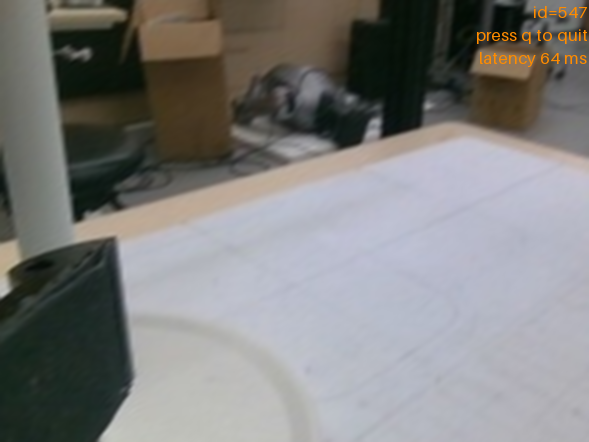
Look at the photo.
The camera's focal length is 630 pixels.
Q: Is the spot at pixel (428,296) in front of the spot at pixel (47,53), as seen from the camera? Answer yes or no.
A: No.
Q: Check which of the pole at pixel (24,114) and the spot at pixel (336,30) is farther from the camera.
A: The spot at pixel (336,30).
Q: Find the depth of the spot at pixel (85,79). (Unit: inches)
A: 108.2 inches.
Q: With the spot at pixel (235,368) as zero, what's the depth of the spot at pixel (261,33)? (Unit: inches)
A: 111.3 inches.
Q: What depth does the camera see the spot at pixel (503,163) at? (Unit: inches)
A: 26.0 inches.
